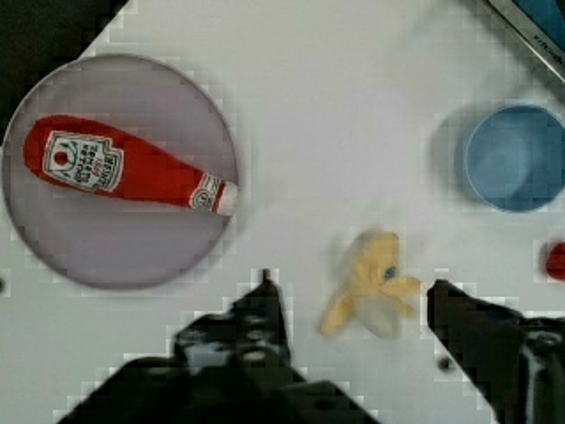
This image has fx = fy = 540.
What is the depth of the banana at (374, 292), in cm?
58.4
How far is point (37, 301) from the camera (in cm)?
58.3
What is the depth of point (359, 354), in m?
0.595
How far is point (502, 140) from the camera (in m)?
0.591
